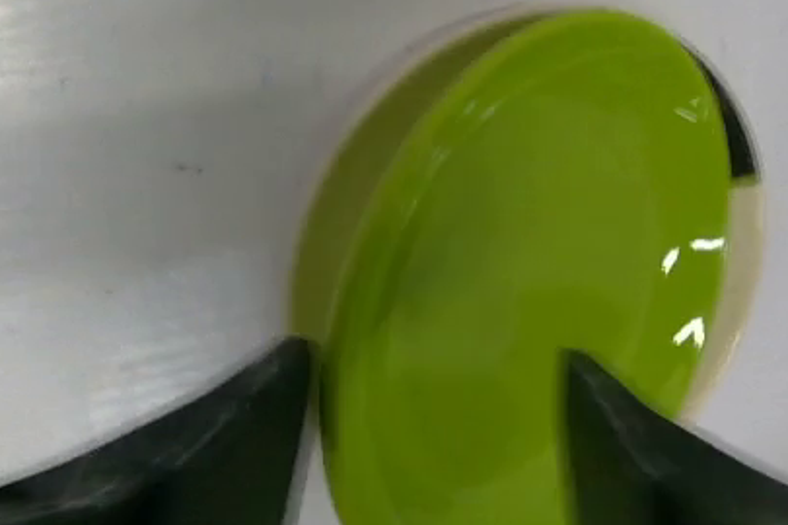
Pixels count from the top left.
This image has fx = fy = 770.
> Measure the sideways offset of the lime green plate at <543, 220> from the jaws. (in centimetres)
Right 2.6 centimetres
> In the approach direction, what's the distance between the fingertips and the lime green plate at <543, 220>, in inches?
2.2 inches
